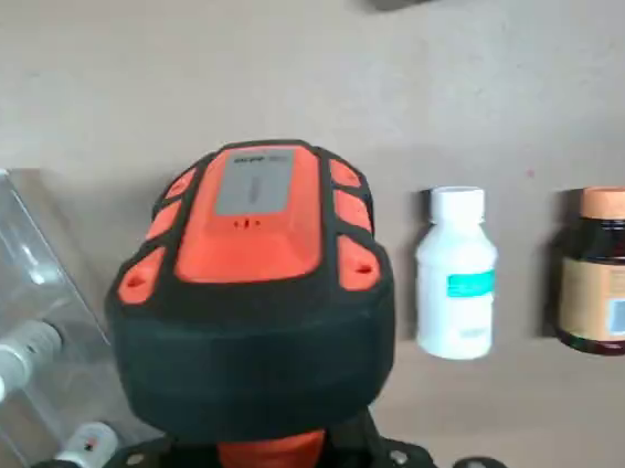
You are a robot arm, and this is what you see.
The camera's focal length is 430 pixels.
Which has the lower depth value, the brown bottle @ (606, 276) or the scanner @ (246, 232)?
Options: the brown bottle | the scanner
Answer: the scanner
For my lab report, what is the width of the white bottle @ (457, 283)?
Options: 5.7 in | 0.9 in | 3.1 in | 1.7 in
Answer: 1.7 in
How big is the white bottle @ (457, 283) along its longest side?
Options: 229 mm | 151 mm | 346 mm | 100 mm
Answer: 100 mm
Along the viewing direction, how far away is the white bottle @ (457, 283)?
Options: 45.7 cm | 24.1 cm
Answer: 24.1 cm
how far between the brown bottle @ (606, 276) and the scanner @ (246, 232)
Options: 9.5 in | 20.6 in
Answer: 9.5 in
